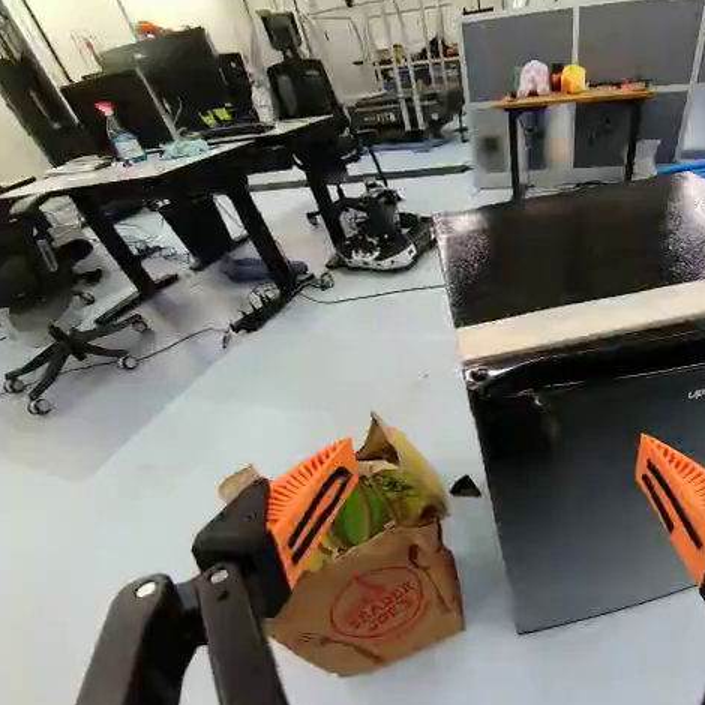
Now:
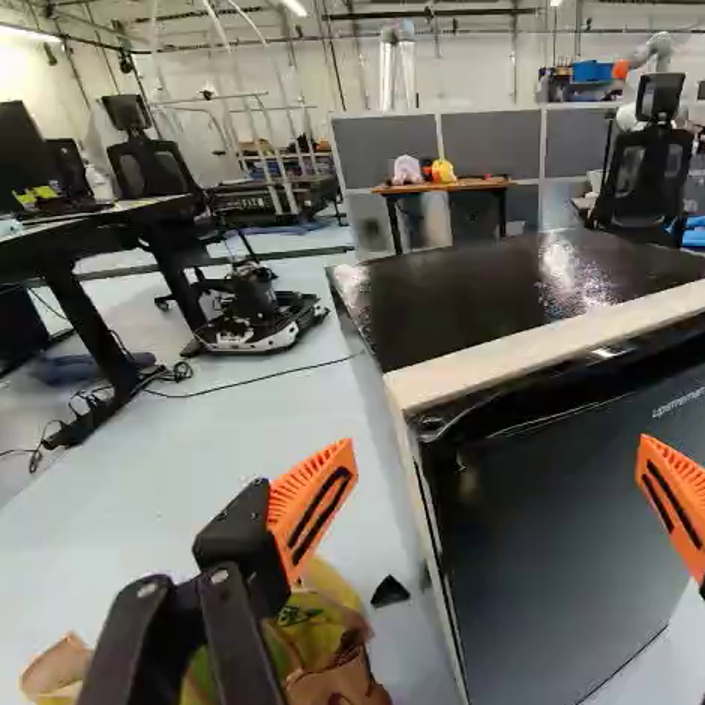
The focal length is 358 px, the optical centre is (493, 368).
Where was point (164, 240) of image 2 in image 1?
[313, 160]
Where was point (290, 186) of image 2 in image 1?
[419, 99]
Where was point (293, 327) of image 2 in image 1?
[412, 249]
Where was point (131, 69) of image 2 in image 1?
out of view
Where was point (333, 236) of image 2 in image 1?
[455, 153]
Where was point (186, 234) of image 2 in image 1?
[331, 153]
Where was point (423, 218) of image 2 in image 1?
[545, 135]
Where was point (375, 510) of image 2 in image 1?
[463, 422]
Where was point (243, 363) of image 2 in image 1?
[372, 278]
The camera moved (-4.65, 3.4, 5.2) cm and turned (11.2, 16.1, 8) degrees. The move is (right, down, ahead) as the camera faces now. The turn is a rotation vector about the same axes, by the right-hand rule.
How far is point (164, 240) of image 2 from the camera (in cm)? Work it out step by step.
Same point in image 1: (313, 160)
Lens distortion: too large to triangulate
Depth by eye ≈ 162.7 cm
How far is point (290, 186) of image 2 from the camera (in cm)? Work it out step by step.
Same point in image 1: (419, 99)
Lens distortion: small
Corrected for the turn = (419, 99) rotated by (-11.2, -16.1, -8) degrees = (287, 192)
Disparity in y = 192 - 186 = 6 px, too small to triangulate
Depth by eye ≈ 439.7 cm
